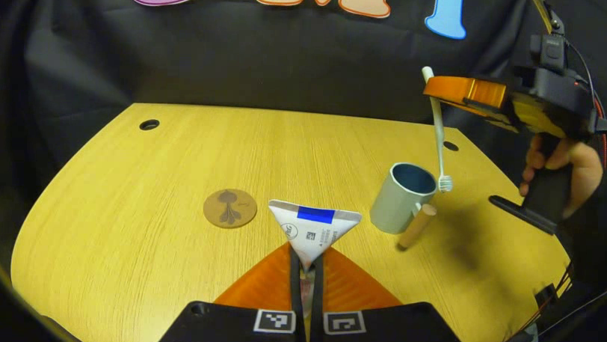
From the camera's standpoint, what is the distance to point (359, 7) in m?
0.46

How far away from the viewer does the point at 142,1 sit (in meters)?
0.34

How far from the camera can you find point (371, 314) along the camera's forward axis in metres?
0.07

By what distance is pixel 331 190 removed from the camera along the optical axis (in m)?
0.40

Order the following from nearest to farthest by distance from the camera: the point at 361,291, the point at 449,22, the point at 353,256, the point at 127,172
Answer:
the point at 361,291
the point at 353,256
the point at 127,172
the point at 449,22

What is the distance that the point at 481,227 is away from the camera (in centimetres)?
35.5

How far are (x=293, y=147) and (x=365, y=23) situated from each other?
0.41 metres

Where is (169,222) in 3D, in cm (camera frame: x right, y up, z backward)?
(-18.8, -8.7, -29.3)

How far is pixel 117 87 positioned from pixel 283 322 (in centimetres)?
77.3

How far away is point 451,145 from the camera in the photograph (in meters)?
0.61

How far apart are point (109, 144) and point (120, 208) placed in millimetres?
239

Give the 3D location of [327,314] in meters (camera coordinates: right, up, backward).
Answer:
(0.008, -0.061, -0.073)

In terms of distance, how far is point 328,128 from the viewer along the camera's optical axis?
1.912ft

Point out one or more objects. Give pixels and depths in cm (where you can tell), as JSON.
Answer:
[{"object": "yellow wooden table", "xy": [131, 233], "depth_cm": 26.1}, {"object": "grey cup", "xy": [400, 197], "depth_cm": 27.8}, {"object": "white toothbrush", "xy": [440, 132]}]

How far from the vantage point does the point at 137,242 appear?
253mm

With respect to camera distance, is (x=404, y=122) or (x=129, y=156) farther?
(x=404, y=122)

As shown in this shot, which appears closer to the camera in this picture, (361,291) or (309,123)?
(361,291)

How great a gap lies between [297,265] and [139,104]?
728 millimetres
